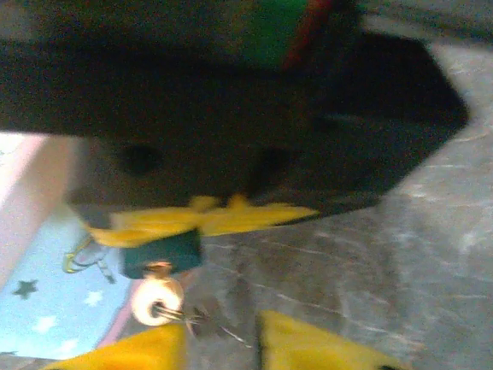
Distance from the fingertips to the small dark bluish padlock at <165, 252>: 1 inch.
